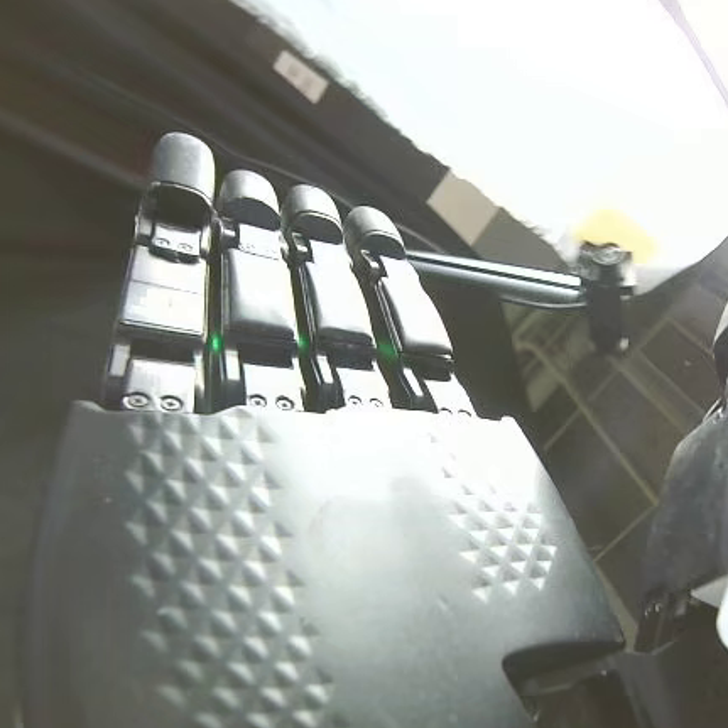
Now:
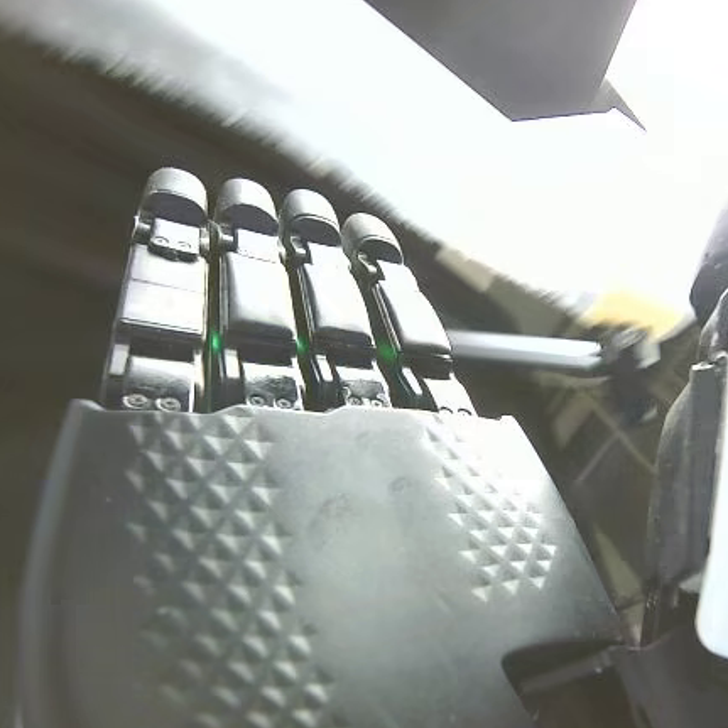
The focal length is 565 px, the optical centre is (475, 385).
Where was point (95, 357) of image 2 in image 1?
[66, 233]
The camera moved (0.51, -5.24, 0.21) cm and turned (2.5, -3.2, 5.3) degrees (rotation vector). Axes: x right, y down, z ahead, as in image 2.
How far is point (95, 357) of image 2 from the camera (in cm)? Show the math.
Same point in image 1: (66, 233)
Lens distortion: too large to triangulate
Depth by eye ≈ 49.1 cm
